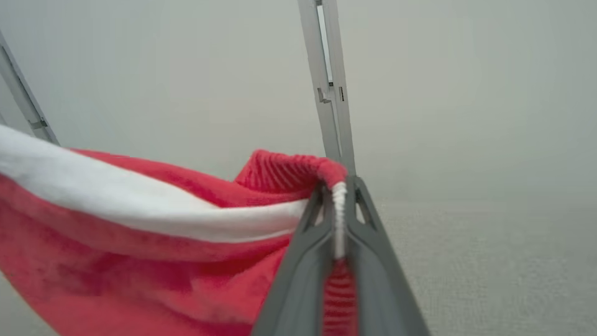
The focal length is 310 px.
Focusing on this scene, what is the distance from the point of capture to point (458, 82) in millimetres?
608

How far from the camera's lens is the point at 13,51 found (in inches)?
38.50

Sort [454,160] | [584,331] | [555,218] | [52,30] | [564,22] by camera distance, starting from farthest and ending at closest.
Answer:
[52,30]
[454,160]
[564,22]
[555,218]
[584,331]

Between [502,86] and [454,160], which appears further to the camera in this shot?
[454,160]

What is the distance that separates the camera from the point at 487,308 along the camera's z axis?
28.3 centimetres

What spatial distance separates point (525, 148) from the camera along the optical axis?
0.623 m

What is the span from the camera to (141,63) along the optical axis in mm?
844

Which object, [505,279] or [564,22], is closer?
[505,279]

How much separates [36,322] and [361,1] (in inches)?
28.16

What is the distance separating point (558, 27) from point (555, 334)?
54.7 cm

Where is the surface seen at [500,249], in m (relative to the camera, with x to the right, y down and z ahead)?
(0.240, 0.097, 0.342)

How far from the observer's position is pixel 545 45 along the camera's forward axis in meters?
0.525

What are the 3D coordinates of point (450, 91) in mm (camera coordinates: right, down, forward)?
(325, -163, 621)

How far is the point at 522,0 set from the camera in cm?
50.7

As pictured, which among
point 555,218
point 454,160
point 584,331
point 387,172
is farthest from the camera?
point 387,172

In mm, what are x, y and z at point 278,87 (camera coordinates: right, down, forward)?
(-46, -195, 751)

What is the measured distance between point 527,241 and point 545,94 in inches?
15.34

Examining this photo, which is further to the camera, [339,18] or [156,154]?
[156,154]

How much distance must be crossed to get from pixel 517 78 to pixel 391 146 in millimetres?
295

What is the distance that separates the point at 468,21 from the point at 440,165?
0.318 metres

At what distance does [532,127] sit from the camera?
59.7 cm

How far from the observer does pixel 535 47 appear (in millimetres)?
532

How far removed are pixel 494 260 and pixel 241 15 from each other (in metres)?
0.679
